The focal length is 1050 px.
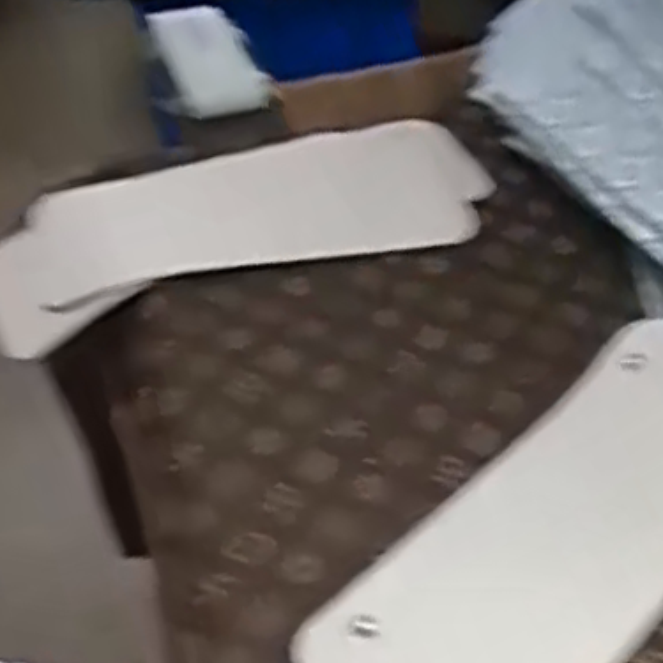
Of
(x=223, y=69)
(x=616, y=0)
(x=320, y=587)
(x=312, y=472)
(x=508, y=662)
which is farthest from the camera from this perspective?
(x=223, y=69)

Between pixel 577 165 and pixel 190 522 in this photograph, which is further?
pixel 577 165

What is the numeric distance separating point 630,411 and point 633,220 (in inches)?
5.74

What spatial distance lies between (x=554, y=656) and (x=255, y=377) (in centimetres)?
25.4

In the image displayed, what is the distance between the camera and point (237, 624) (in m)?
0.497

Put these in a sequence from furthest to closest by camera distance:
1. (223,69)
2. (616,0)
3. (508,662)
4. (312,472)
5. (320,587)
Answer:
(223,69)
(616,0)
(312,472)
(320,587)
(508,662)

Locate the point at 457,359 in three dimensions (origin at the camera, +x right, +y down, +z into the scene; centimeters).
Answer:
(7.5, 1.7, 62.8)

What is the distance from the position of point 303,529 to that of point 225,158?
36.7 cm

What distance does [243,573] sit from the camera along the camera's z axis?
52.2 cm

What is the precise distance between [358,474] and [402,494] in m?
0.028

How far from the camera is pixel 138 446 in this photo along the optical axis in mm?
628

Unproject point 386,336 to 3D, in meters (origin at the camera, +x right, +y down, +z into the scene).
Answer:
(0.034, 0.004, 0.654)

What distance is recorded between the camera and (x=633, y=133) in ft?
2.229

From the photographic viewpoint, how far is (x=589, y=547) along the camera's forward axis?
515 mm

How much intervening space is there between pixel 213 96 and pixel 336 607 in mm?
642

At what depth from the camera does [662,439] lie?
21.62 inches

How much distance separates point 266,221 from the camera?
85.9 cm

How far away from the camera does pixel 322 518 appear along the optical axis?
551mm

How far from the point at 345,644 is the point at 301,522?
0.083 meters

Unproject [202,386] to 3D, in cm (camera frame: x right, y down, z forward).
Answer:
(-7.5, 3.3, 62.6)

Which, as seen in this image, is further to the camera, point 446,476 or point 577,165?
point 577,165

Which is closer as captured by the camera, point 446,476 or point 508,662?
point 508,662

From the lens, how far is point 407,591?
50.4cm
